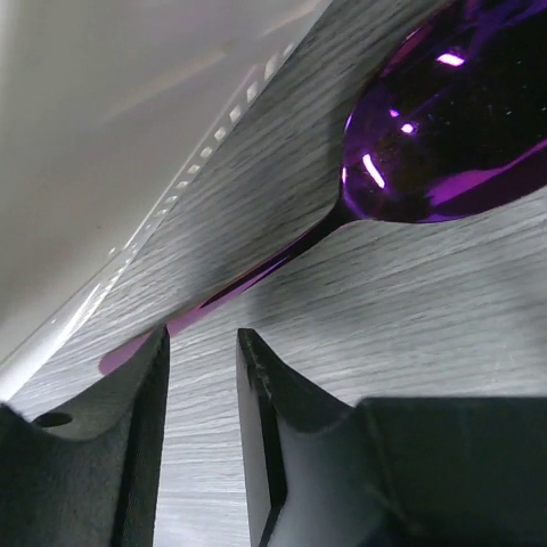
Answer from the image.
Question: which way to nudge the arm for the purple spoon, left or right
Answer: right

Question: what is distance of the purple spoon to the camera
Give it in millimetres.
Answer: 82

